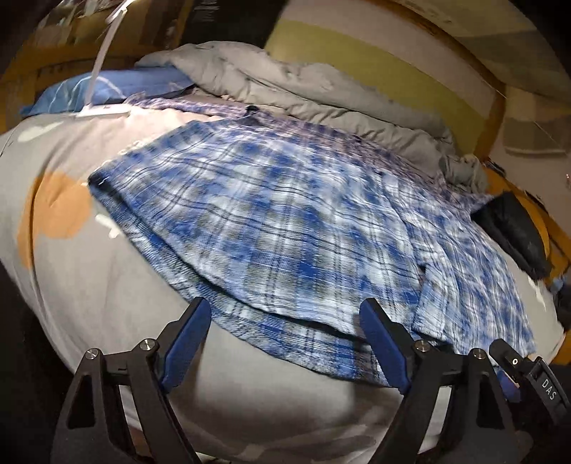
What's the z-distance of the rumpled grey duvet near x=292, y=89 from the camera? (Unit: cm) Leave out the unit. 67.0
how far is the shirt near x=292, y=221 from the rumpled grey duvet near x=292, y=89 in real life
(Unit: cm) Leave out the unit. 75.4
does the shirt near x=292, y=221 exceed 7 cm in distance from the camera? Yep
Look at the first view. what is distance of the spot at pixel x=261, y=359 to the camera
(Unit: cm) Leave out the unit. 8.9
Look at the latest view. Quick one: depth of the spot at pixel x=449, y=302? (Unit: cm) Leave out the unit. 13.5
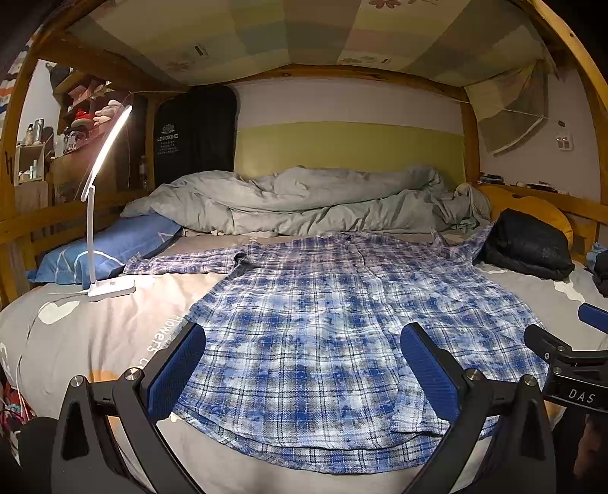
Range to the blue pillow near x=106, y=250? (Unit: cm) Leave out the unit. 46.9
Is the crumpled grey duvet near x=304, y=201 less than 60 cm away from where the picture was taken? Nope
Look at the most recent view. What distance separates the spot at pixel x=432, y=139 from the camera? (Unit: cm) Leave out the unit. 114.0
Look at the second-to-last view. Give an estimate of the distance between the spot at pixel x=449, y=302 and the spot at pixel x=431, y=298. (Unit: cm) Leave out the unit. 2.4
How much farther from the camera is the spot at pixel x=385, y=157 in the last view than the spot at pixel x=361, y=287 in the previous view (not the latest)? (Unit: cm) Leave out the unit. 106.1
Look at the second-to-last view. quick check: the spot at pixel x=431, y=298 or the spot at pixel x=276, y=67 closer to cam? spot at pixel x=431, y=298
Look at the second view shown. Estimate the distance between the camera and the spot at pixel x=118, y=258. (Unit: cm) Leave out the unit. 50.6
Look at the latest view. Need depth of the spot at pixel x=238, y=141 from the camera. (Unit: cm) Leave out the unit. 117.1
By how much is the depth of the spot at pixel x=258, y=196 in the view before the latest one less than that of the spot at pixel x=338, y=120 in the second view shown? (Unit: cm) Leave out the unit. 97.3
